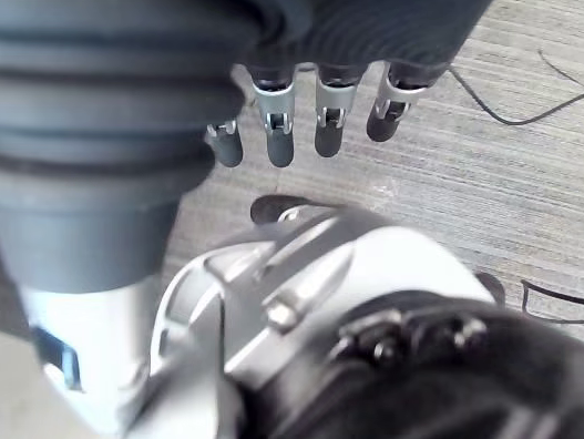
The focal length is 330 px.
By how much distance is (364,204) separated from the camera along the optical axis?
610mm

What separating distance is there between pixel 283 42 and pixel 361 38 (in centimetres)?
1.9

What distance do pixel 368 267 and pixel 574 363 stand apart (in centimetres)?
5.2

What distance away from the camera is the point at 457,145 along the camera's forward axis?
598 millimetres

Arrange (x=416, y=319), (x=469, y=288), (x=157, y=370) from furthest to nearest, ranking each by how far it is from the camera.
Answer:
(x=469, y=288) > (x=416, y=319) > (x=157, y=370)

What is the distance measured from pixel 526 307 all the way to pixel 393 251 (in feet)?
2.165

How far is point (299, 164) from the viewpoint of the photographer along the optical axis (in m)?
0.608

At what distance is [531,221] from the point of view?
604 millimetres

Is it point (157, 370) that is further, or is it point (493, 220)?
point (493, 220)

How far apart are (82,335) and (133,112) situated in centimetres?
4.2

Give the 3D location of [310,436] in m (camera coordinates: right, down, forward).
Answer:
(0.004, 0.051, 0.080)

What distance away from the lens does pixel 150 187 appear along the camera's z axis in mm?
48

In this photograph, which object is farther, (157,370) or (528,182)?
(528,182)

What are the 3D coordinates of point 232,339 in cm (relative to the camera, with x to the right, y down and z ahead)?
(-1.8, 3.5, 9.8)

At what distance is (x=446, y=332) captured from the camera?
0.095 m

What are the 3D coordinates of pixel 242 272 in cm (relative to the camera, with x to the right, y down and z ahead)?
(-2.0, 2.1, 13.5)

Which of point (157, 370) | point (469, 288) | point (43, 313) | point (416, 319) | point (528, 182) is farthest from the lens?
point (528, 182)

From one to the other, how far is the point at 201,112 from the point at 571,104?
739mm

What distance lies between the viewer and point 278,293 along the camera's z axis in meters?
0.101

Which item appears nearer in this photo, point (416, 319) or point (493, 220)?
point (416, 319)

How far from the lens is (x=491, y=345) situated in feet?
0.305

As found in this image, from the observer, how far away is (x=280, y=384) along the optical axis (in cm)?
8.7

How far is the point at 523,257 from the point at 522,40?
364mm
